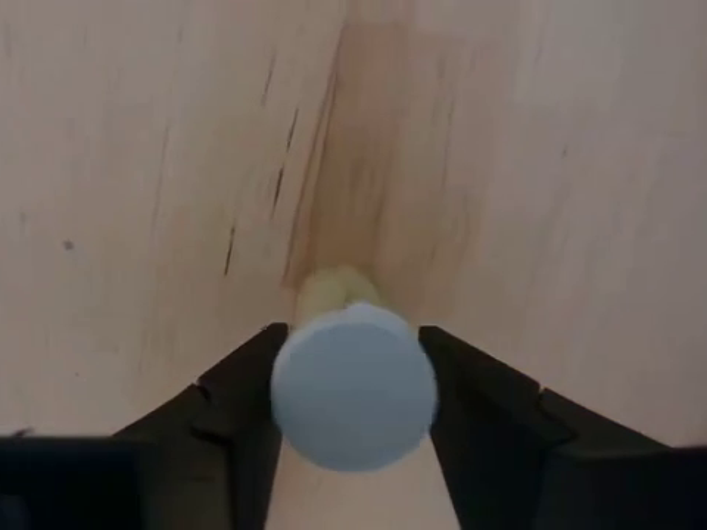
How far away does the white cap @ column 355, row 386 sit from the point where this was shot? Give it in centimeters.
Depth: 7.1 centimeters.
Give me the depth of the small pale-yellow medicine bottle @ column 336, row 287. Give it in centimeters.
Looks like 12.0 centimeters.
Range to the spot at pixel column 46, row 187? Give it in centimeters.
I'd say 12.2 centimeters.
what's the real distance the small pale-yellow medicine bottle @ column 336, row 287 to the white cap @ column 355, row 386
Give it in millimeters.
Straight line: 51 millimeters.
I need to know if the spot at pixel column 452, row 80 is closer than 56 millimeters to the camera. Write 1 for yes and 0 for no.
0
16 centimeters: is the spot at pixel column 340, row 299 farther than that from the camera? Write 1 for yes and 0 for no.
0
